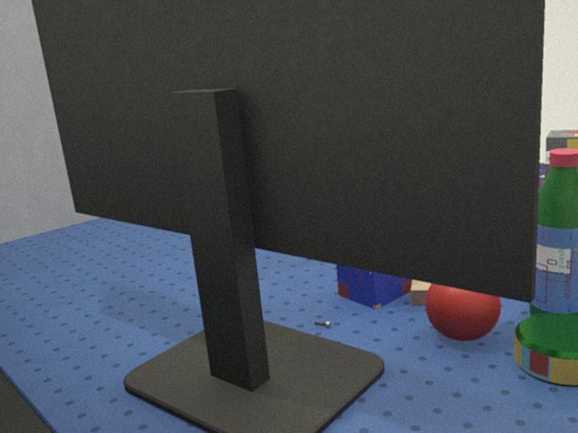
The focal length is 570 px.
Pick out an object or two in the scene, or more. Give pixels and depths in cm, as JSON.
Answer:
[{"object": "monitor", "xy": [301, 167], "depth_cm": 44.4}, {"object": "bottle", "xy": [563, 238], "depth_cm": 56.7}, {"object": "can", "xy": [562, 349], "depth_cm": 48.8}]

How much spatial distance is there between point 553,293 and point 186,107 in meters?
0.420

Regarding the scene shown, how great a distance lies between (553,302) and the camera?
591 mm

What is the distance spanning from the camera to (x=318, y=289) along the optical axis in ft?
2.462

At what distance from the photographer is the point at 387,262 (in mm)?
416

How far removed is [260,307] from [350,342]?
0.462 ft

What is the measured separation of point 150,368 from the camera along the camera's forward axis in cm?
58.1

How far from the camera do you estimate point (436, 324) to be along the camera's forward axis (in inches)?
22.61

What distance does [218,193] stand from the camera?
0.475 metres

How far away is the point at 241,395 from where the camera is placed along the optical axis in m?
0.518

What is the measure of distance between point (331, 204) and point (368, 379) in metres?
0.186

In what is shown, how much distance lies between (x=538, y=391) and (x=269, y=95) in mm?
347

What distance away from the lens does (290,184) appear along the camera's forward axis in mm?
457

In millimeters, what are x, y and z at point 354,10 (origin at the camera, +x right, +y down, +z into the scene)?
(44, -138, 376)

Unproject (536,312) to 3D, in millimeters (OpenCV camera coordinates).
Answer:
(273, 106, 611)
